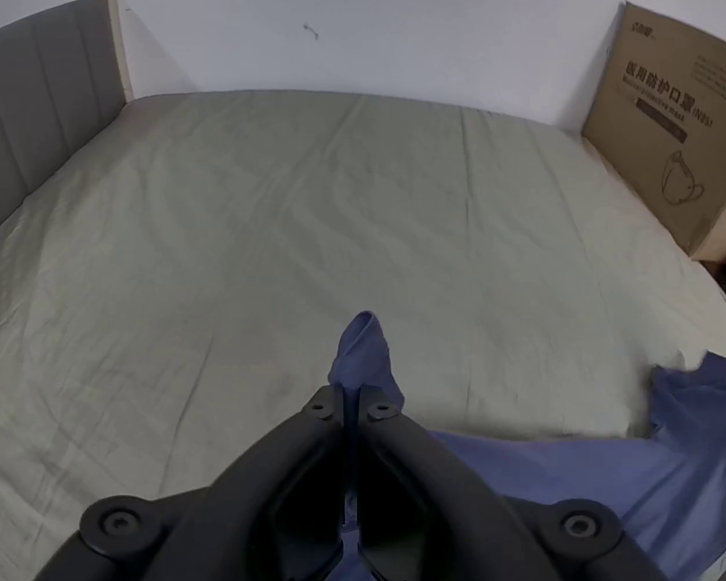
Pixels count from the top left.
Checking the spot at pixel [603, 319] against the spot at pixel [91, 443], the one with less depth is the spot at pixel [91, 443].
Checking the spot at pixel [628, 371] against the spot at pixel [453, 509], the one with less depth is the spot at pixel [453, 509].
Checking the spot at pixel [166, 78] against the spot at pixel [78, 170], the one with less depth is the spot at pixel [78, 170].
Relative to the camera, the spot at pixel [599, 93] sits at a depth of 78.4cm.
